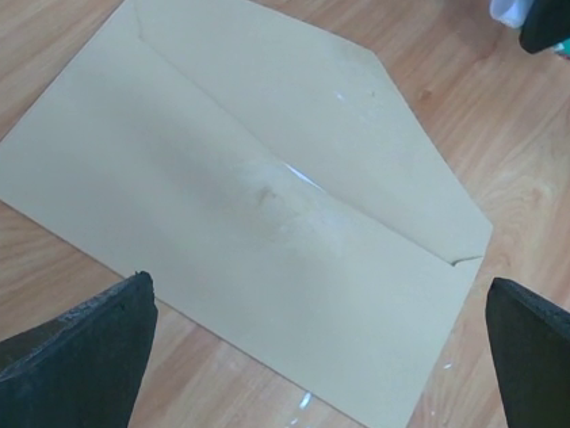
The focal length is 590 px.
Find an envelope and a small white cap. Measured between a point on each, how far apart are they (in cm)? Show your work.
Envelope: at (221, 156), depth ≈ 27.0 cm
Small white cap: at (512, 0), depth ≈ 30.2 cm
Offset across the image ≈ 16.8 cm
Depth offset = 30.2 - 27.0 = 3.2 cm
Distance = √(offset across the image² + depth offset²) = √(16.8² + 3.2²) = 17.1 cm
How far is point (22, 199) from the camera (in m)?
0.235
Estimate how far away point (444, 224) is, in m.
0.313
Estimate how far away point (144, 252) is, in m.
0.249
